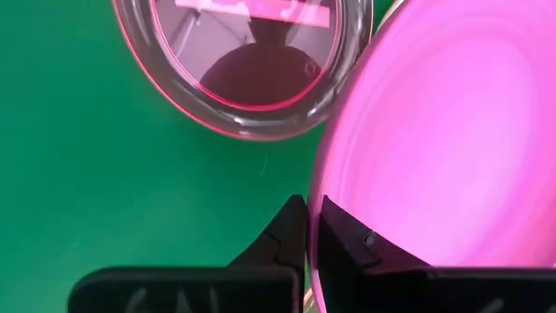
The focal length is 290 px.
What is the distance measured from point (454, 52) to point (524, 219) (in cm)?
11.0

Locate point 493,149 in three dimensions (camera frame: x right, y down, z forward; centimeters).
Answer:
(11.1, -0.3, 14.9)

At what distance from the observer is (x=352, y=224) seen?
79 mm

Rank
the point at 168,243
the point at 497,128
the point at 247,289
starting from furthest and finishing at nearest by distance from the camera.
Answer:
the point at 168,243, the point at 497,128, the point at 247,289

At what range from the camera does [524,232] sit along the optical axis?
165 mm

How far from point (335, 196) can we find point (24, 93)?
0.487ft

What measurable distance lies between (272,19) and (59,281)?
191mm

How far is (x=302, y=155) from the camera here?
0.21 metres

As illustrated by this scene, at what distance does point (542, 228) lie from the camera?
0.17 metres

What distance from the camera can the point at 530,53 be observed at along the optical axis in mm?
136

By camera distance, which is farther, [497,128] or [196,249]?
[196,249]

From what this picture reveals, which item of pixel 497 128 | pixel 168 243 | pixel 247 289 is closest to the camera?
pixel 247 289

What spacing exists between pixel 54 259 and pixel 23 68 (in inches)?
3.82

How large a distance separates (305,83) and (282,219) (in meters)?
0.13

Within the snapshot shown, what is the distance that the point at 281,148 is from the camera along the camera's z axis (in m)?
0.20

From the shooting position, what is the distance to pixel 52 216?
15.0cm

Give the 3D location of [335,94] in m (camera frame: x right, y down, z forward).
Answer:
(0.041, -0.044, 0.207)

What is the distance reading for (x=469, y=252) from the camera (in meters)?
0.16

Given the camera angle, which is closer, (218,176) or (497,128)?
(497,128)

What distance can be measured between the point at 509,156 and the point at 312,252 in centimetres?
13.1

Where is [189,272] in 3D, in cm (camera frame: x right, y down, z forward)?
(-1.1, 1.4, 3.5)

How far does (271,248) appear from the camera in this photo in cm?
6.6
